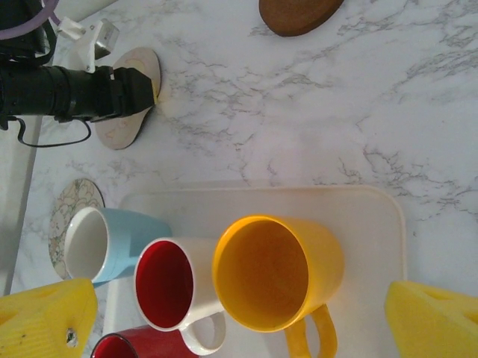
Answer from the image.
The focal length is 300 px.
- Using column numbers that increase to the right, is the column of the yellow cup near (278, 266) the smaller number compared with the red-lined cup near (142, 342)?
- no
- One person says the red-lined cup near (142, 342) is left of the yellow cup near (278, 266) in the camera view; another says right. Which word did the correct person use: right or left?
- left
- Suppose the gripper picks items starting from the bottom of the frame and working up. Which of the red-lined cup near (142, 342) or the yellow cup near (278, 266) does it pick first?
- the red-lined cup
